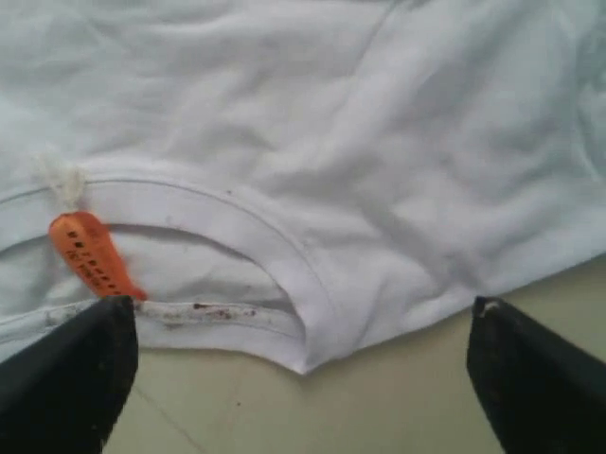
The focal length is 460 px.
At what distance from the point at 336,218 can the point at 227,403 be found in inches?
4.17

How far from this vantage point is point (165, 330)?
221 millimetres

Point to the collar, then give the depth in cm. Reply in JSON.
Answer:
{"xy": [238, 228], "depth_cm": 21.0}

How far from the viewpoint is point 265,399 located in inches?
9.18

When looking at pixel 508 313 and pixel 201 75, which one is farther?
pixel 201 75

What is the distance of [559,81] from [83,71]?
0.203m

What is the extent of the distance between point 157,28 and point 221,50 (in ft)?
0.083

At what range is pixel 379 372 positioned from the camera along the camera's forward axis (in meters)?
0.238

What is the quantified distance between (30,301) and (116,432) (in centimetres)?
7.6

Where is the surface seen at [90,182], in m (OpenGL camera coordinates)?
(-0.087, 0.010, -0.195)

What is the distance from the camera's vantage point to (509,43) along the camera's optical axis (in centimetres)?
20.6

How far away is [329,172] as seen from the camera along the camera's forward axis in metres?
0.210

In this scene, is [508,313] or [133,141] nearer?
[508,313]

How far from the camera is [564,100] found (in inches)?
8.47

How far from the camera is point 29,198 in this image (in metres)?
0.193

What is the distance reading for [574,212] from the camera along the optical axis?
23.1 centimetres

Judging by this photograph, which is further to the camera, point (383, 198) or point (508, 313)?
point (383, 198)

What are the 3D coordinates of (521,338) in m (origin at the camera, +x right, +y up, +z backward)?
(0.045, -0.027, -0.095)
